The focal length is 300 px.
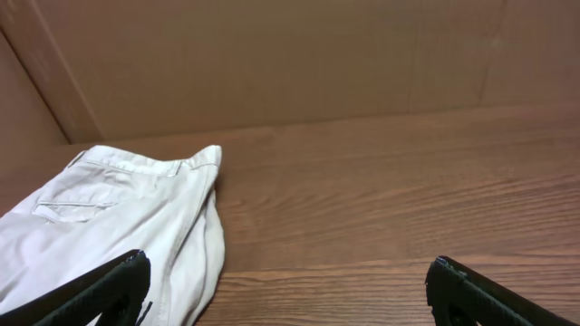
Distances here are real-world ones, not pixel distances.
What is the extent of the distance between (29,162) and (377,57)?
716mm

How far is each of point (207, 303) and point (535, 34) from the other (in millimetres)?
686

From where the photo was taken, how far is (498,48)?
541mm

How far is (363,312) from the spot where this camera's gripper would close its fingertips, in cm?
19.3

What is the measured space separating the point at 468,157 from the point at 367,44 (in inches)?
10.34

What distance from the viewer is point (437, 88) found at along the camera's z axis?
0.582 m

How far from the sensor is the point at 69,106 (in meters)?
0.613

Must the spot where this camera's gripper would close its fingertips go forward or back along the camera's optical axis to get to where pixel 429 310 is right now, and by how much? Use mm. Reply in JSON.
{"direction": "forward", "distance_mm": 152}

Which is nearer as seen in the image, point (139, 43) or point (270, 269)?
point (270, 269)

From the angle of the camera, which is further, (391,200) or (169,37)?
(169,37)

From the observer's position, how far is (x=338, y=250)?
0.313 m

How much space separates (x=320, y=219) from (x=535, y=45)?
0.537 m

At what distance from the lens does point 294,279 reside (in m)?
0.287

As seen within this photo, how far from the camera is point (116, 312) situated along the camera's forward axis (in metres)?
0.081

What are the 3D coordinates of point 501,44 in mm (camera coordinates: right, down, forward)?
(390, -221, 538)

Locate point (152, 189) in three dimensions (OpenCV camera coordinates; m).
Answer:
(-0.173, 0.032, 0.367)

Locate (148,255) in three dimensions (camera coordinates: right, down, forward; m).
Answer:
(-0.128, 0.082, 0.262)

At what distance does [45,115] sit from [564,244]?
892 millimetres

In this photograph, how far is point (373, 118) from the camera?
1.974 feet

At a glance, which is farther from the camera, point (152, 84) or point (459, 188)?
point (152, 84)

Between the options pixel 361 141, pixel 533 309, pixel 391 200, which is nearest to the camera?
pixel 533 309

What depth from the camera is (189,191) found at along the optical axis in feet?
1.139

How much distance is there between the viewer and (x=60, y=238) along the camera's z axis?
0.924 ft

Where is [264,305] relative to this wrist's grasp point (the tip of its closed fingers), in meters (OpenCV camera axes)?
(-0.023, 0.095, 0.171)

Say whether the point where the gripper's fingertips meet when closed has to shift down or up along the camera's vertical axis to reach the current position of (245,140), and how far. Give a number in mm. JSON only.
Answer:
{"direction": "up", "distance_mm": 79}

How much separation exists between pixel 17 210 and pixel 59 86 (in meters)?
0.382

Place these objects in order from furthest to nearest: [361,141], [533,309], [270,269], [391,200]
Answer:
[361,141] > [391,200] > [270,269] > [533,309]
